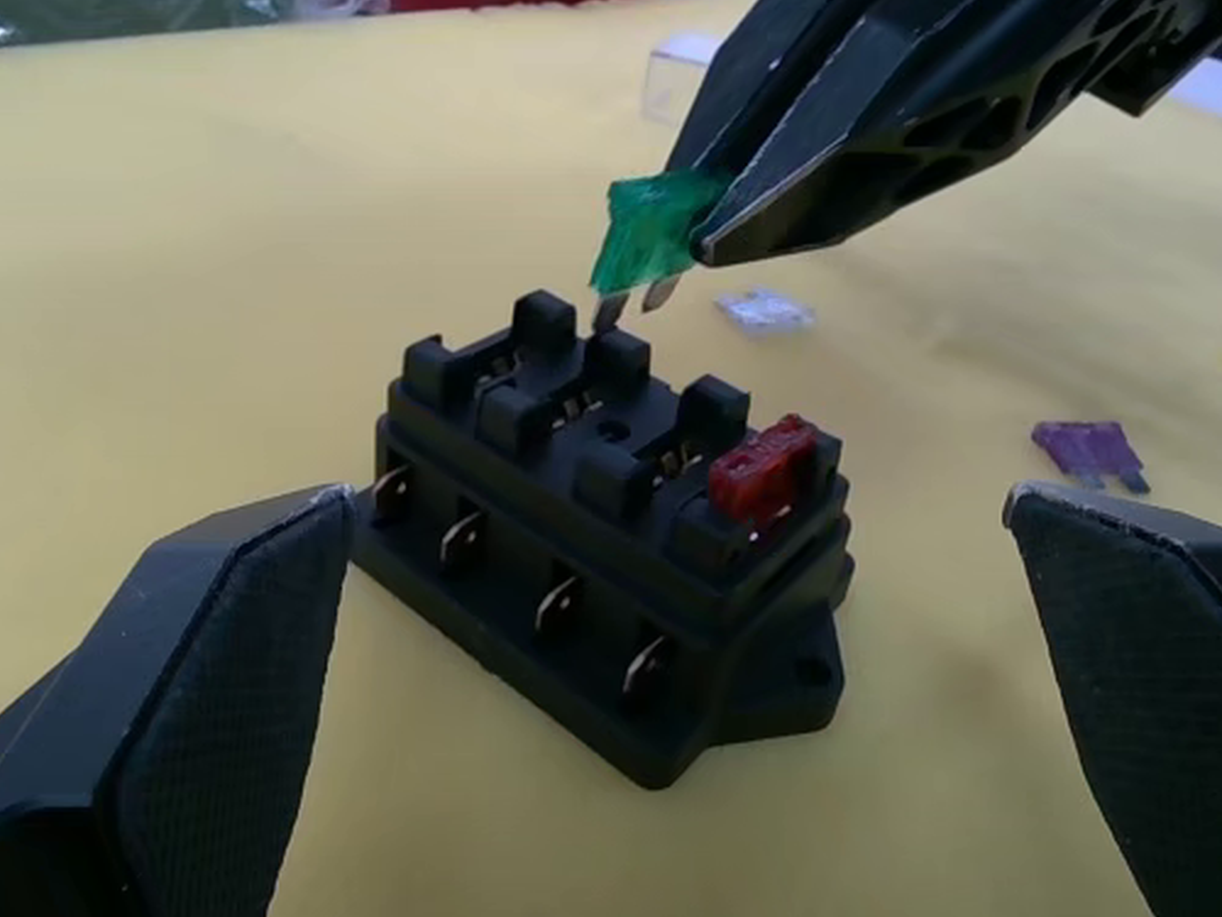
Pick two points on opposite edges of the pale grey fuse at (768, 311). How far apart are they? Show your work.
True span ≈ 2.3 cm
Edges: (722, 311), (810, 311)
Span in pixels = 810 − 722 = 88 px
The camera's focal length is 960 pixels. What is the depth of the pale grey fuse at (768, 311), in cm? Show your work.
Depth = focal length × true span ÷ span in pixels = 960 × 2.3 ÷ 88 = 25.1 cm
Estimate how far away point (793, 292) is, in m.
0.249
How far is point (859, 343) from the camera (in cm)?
23.1
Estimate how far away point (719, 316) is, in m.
0.234
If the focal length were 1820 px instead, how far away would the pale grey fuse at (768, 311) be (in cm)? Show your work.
Depth = focal length × true span ÷ span in pixels = 1820 × 2.3 ÷ 88 = 47.6 cm
